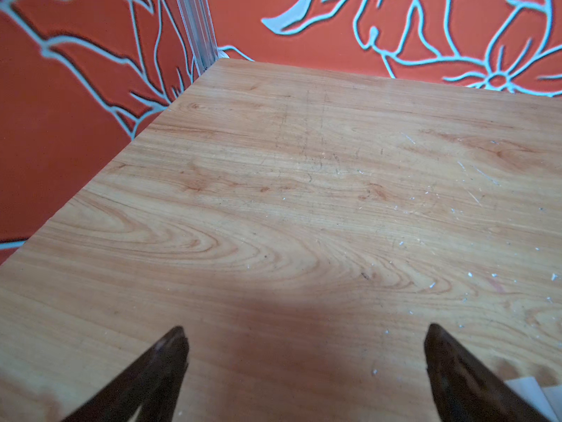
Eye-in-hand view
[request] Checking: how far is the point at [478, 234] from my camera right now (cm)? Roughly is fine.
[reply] 19 cm
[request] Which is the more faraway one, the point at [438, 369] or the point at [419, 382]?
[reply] The point at [419, 382]
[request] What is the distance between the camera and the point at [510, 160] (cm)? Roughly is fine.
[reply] 24 cm
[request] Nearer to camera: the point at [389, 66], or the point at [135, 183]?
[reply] The point at [135, 183]
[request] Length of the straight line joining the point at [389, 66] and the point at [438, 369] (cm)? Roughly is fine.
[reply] 44 cm
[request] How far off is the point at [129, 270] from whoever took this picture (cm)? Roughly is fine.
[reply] 20 cm
